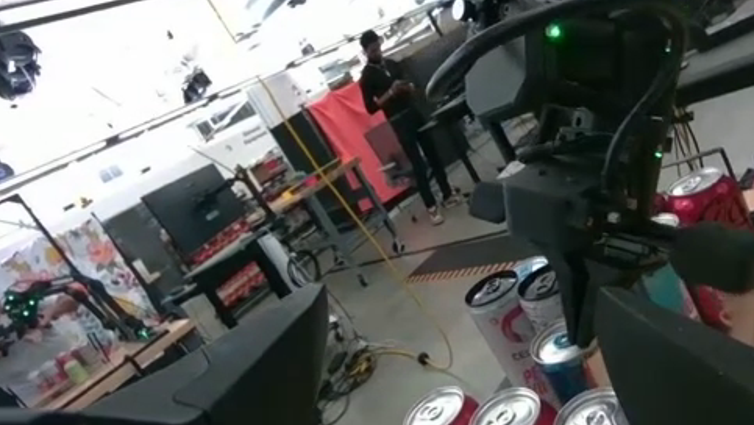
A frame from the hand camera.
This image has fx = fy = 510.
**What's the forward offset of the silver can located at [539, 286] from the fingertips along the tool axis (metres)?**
Roughly 0.275 m.

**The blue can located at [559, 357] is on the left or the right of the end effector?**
Going by the photo, right.

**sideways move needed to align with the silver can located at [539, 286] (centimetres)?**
Roughly 9.0 cm right for the silver can located at [539, 286].

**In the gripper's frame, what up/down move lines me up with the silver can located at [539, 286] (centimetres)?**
In the tool frame, the vertical correction needed to align with the silver can located at [539, 286] is 13.9 cm down.

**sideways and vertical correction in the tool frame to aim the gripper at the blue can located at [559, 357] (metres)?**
To center the blue can located at [559, 357] on the tool axis, the gripper moves 0.089 m right and 0.155 m down.

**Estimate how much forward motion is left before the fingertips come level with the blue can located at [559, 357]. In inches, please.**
The blue can located at [559, 357]: 8.0 in.

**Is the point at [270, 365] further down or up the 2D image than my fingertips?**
In the 2D image, the point at [270, 365] appears further down.

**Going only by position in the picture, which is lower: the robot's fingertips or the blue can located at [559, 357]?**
In the picture, the blue can located at [559, 357] appears lower than the robot's fingertips.

